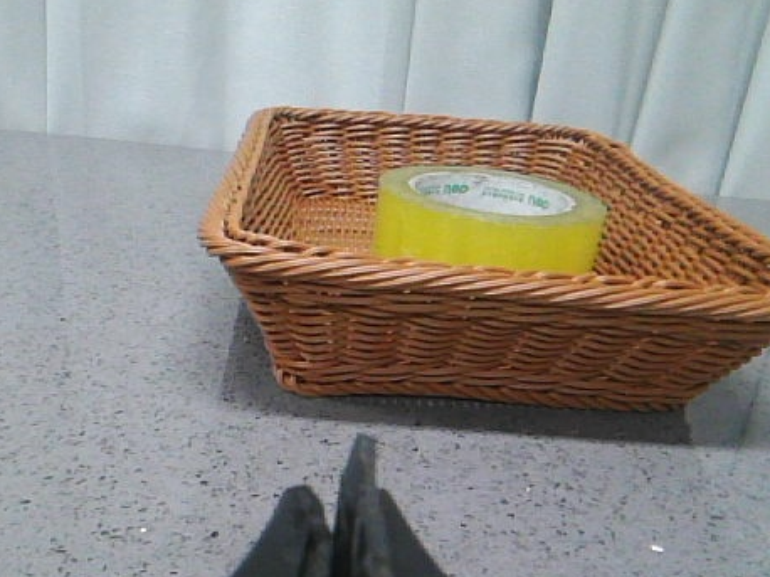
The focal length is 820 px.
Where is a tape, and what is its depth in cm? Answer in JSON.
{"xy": [488, 219], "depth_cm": 36.1}
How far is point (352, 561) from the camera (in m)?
0.10
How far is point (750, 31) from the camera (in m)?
0.73
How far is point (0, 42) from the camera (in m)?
0.72
